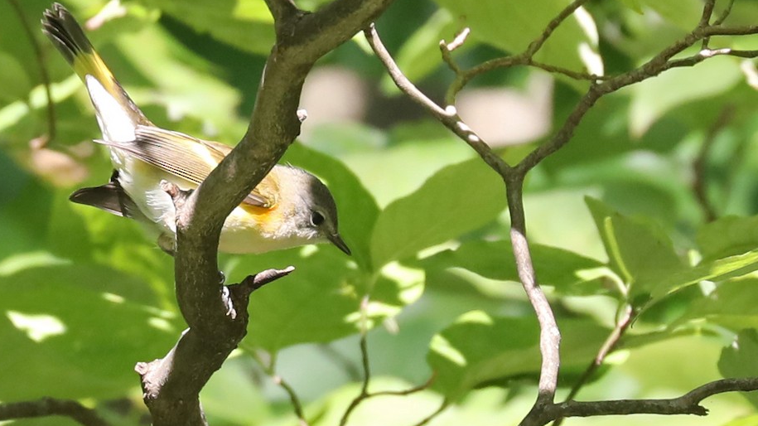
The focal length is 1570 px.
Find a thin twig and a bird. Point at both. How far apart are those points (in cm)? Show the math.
Thin twig: pixel (37, 55), depth ≈ 50.6 cm
Bird: pixel (185, 167), depth ≈ 51.5 cm
Difference across the image ≈ 5.9 cm
Depth difference = 51.5 - 50.6 = 0.9 cm
Distance = √(difference across the image² + depth difference²) = √(5.9² + 0.9²) = 6.0 cm
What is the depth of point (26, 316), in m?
0.440
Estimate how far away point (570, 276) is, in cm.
41.3
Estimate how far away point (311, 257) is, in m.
0.441
